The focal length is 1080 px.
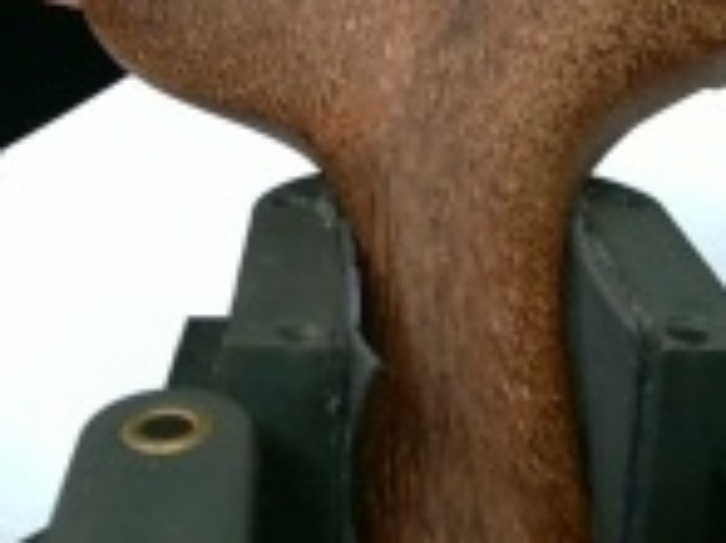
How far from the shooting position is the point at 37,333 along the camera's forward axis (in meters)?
0.41

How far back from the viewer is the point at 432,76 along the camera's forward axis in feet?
0.27

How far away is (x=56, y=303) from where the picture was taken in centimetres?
42.4

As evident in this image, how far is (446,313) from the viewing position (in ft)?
0.27

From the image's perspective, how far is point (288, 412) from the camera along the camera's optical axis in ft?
0.23

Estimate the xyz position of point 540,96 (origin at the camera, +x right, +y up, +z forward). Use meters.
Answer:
(0.014, 0.013, 0.081)

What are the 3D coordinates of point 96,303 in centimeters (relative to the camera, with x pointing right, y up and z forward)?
(-10.3, -1.2, 41.8)

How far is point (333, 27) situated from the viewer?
0.09 meters

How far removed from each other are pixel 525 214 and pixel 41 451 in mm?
309

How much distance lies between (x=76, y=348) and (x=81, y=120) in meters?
0.17

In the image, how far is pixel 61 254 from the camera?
44.9 cm

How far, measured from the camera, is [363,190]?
8.7 cm

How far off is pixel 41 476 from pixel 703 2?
1.029ft

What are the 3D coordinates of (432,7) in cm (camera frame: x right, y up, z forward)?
(0.5, 2.1, 8.3)

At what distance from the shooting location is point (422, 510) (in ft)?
0.27

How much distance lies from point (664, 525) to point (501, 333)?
18 mm
